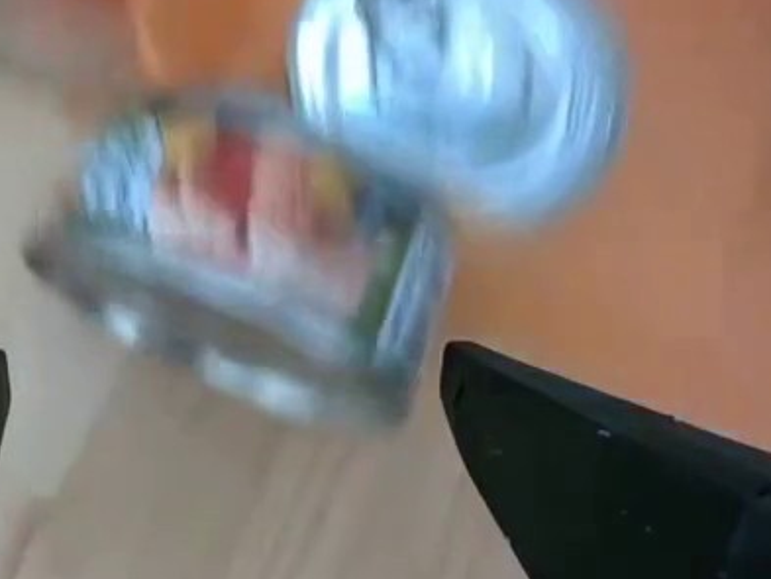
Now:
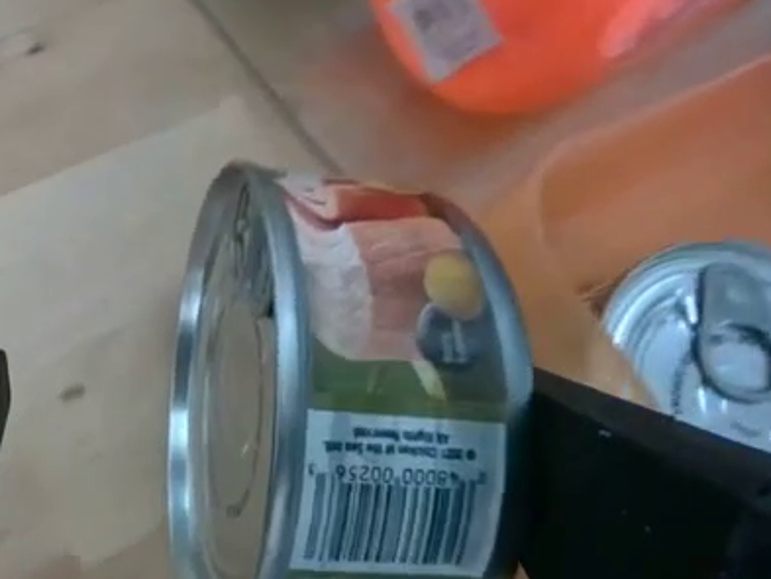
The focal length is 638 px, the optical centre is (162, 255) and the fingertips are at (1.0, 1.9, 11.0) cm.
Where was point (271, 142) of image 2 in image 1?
[1, 91]
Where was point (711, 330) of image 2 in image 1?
[377, 9]
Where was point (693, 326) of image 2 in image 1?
[364, 15]
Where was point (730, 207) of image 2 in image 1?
out of view
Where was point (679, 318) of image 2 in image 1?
[353, 17]
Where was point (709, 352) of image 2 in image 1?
[386, 28]
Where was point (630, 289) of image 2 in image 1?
[311, 28]
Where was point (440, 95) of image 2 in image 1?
out of view
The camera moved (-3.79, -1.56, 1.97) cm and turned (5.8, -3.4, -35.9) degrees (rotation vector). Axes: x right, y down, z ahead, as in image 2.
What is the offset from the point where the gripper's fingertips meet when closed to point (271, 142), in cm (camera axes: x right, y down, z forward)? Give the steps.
In image 1: (1, 91)
Lens distortion: small
Corrected for the turn = (1, 91) rotated by (-5.8, 3.4, 35.9) degrees = (145, 106)
Shift in x = 145 - 271 = -126 px
Pixels from centre = 145 - 162 = -17 px
Depth = (focal length × move right - pixels from centre × move ahead) / shift = (638 × (-3.79) - (-17) × 1.97) / (-126) = (-2418.02 - (-33.49)) / (-126) = -2384.53 / (-126) = 18.9 cm
Right of the camera = (x - centre x) × depth / focal length = (271 - 162) × 18.9 / 638 = 3.2 cm
Down from the camera = (y - centre y) × depth / focal length = (142 - 255) × 18.9 / 638 = -3.3 cm
Offset = (right, down, depth) - fingertips = (3.2, -3.3, 18.9) - (1.0, 1.9, 11.0) = (2.2, -5.2, 7.9) cm
Between the fingers? no
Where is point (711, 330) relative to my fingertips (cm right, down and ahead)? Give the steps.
In image 1: (377, 9)
Lens distortion: small
Corrected for the turn = (377, 9) rotated by (-5.8, 3.4, 35.9) degrees = (498, 254)
Shift in x = 498 - 711 = -213 px
Pixels from centre = 498 - 162 = 336 px
Depth = (focal length × move right - pixels from centre × move ahead) / shift = (638 × (-3.79) - 336 × 1.97) / (-213) = (-2418.02 - 661.92) / (-213) = -3079.94 / (-213) = 14.5 cm
Right of the camera ≈ 12.7 cm
Down from the camera ≈ 1.7 cm
Offset = (right, down, depth) - fingertips = (12.7, 1.7, 14.5) - (1.0, 1.9, 11.0) = (11.7, -0.2, 3.5) cm
Between the fingers? no
